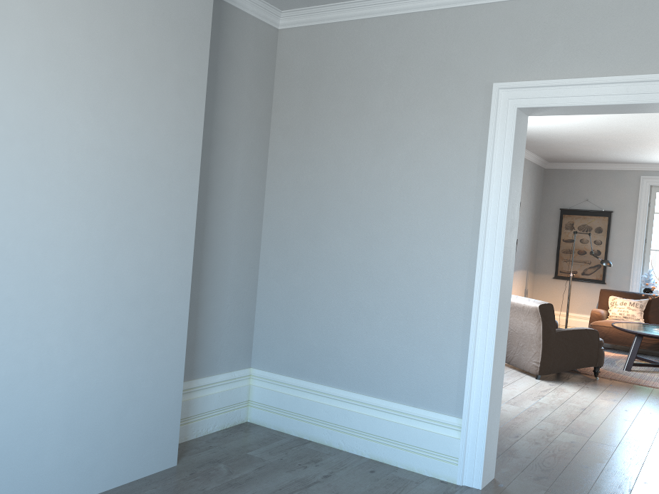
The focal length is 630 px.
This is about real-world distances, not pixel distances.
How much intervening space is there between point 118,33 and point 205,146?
101cm

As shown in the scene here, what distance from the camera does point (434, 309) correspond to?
11.8 feet

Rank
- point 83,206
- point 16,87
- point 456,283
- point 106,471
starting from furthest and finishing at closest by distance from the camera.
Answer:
point 456,283
point 106,471
point 83,206
point 16,87

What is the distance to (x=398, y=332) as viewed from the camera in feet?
12.2

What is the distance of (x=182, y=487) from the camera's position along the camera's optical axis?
3.13 meters

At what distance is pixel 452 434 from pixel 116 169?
7.38ft

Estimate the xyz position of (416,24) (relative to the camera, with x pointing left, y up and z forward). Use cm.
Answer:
(-51, 130, 371)

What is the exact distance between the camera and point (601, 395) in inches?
235

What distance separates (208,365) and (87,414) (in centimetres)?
112

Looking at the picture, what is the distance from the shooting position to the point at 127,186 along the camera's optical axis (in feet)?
9.73

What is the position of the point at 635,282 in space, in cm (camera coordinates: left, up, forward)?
(-463, -53, 957)

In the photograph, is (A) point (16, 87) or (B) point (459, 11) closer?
(A) point (16, 87)

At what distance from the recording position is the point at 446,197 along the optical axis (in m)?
3.58

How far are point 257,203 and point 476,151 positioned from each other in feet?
4.92

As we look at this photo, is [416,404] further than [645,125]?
No

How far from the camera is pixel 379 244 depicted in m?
3.80

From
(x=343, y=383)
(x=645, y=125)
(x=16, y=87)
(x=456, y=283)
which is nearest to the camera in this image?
(x=16, y=87)

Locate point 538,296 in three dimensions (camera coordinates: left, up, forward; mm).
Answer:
(-3430, -811, 10346)

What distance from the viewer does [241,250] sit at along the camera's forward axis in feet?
13.5

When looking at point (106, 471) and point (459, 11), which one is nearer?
point (106, 471)

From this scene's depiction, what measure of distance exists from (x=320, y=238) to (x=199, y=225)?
2.52ft

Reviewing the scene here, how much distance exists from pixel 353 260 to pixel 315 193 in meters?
0.51

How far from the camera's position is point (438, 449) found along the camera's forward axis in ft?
11.6
